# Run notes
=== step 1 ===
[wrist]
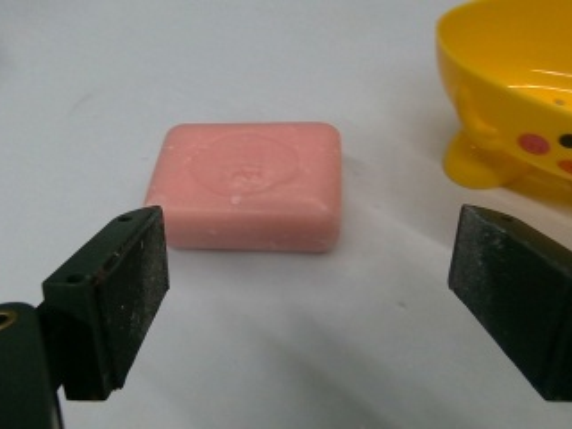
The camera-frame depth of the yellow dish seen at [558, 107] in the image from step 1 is 0.12 m.
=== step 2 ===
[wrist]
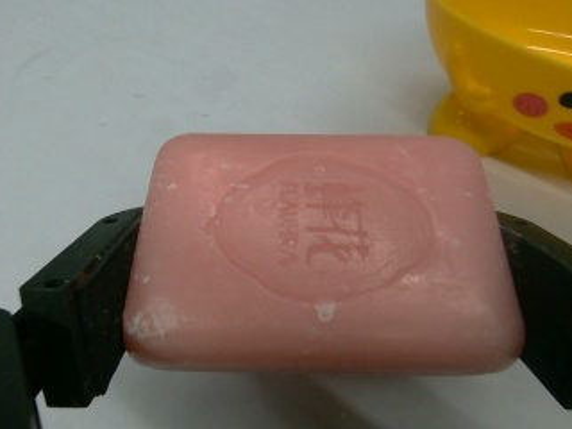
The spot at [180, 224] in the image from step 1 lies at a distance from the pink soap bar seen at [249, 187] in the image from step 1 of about 0.03 m.
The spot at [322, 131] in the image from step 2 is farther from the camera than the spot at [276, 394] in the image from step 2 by 0.05 m.
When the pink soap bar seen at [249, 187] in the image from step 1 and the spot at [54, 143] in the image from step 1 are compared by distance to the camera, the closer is the pink soap bar seen at [249, 187] in the image from step 1.
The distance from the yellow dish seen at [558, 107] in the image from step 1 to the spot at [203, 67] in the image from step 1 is 0.19 m.
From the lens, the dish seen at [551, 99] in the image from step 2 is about 0.11 m away.
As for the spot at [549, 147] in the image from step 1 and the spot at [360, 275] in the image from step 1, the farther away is the spot at [360, 275] in the image from step 1.
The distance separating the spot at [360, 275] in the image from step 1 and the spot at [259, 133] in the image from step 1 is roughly 0.07 m.
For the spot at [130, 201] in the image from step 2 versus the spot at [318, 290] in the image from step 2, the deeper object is the spot at [130, 201] in the image from step 2.
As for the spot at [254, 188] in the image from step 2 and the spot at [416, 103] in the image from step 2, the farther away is the spot at [416, 103] in the image from step 2.
